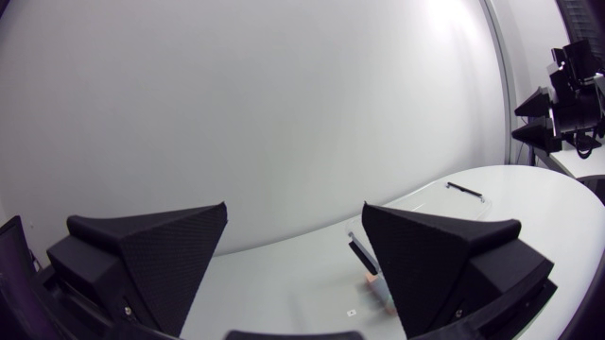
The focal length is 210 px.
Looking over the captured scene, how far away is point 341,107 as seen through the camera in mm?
667

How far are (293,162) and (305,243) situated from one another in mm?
266

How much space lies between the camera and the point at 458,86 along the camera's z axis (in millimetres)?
747

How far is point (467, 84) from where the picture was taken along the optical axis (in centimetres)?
75.6

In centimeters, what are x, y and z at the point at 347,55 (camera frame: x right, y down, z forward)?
(17.7, -32.6, 63.9)

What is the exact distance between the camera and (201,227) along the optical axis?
76 millimetres

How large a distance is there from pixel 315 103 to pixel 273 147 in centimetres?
18.9

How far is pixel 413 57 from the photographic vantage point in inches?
26.81

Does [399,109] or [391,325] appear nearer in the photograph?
[391,325]

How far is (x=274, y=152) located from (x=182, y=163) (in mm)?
296

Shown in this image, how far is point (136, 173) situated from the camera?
585mm

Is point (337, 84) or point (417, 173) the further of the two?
point (417, 173)

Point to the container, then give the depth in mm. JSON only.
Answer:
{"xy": [444, 200], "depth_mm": 422}

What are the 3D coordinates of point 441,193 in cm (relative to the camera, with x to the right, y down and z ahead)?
(36.4, 9.6, 43.0)

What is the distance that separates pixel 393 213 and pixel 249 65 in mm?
620

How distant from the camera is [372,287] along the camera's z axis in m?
0.389

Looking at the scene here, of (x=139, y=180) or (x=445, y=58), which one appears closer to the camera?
(x=139, y=180)

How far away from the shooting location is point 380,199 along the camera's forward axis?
75.8 centimetres
